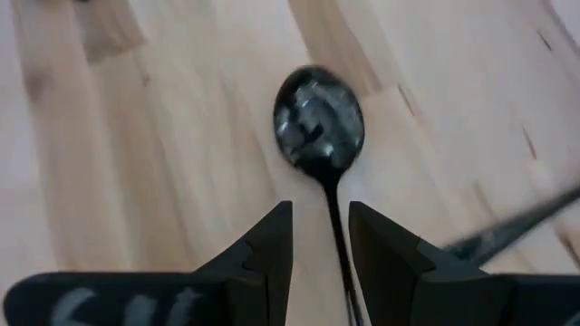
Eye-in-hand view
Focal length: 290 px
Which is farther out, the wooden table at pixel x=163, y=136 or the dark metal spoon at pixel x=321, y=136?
wooden table

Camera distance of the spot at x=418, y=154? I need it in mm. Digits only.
151

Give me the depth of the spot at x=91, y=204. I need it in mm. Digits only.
166

